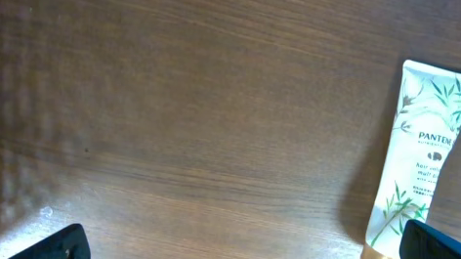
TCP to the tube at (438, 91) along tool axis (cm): 21.2
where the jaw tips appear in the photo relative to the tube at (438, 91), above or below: below
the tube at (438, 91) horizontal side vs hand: right
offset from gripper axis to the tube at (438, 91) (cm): right 18.0, down 2.8
